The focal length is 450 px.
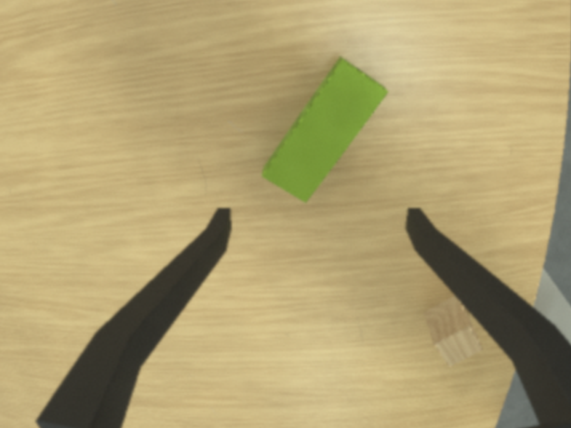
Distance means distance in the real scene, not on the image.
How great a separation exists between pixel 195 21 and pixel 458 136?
0.178m

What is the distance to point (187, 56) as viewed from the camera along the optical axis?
0.829 ft

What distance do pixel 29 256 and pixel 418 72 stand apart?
32.6cm

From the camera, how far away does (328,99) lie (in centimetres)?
24.7

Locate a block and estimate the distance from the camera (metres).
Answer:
[323, 130], 0.255 metres

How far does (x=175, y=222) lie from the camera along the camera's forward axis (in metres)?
0.307

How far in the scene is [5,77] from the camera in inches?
10.22

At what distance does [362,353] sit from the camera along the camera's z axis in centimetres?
36.1

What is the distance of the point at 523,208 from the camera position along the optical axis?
293mm

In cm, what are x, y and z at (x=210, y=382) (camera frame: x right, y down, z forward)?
(-6.8, 15.4, 38.5)

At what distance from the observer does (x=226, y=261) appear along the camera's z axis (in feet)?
1.051

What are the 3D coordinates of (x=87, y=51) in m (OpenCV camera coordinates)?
(-0.127, -0.101, 0.252)

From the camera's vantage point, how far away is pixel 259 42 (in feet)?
0.813
